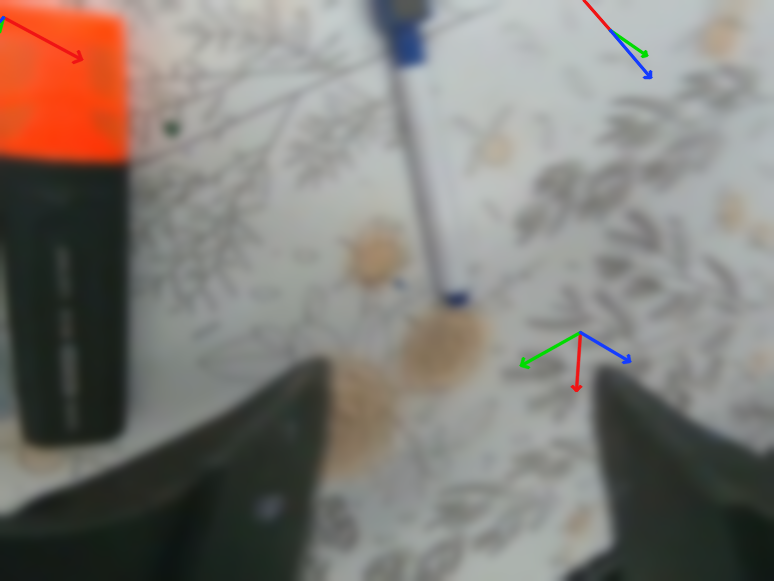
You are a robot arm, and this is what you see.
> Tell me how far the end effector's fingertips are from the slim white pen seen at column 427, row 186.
About 7.4 cm.
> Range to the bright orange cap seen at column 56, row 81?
About 14.8 cm.
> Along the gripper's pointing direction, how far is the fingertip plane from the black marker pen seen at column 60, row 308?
About 1.9 cm.
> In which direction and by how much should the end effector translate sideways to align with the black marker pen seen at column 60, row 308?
9.5 cm left.
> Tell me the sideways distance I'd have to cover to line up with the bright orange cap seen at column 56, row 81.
8.8 cm left.
